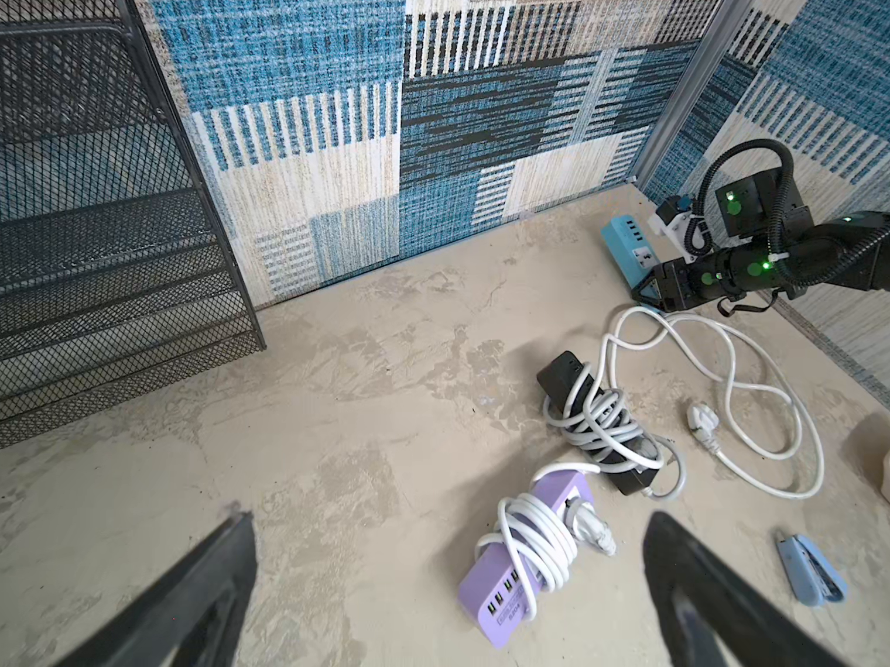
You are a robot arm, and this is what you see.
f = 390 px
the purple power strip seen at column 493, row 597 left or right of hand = right
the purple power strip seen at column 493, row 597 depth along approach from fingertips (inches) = 5.1
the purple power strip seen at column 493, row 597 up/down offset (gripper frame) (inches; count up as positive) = -10.5
